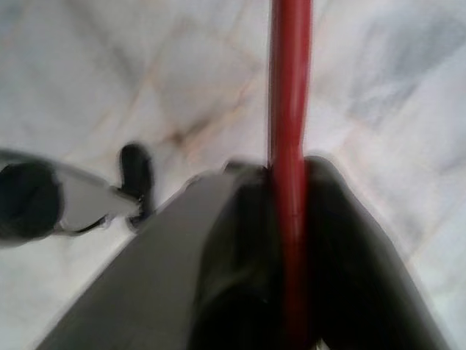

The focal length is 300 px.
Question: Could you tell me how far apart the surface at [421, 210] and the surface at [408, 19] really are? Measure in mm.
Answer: It comes to 402 mm.

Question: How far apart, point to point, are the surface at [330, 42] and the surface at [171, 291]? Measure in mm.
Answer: About 638 mm.

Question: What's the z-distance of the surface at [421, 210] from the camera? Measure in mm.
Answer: Maybe 647 mm.

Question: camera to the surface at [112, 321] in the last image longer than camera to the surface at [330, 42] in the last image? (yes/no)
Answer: no

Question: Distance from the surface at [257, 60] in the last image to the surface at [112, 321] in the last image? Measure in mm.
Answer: I'd say 598 mm.

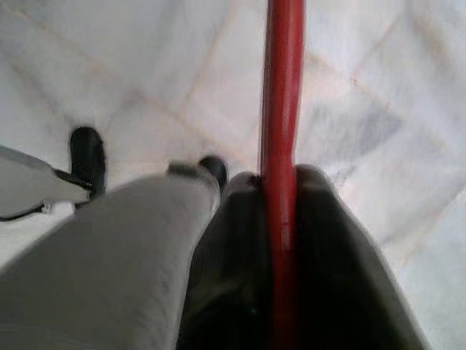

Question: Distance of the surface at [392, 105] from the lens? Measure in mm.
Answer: It's roughly 565 mm from the lens.

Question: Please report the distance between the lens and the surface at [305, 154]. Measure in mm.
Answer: About 592 mm from the camera.

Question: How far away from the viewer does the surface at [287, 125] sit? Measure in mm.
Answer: The camera is 71 mm from the surface at [287, 125].

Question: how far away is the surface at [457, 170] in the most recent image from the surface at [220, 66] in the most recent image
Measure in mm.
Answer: About 512 mm, straight-line.

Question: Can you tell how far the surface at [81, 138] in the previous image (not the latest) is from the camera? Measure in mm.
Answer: The camera is 626 mm from the surface at [81, 138] in the previous image (not the latest).

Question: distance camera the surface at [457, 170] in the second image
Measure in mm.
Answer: Somewhere near 585 mm.

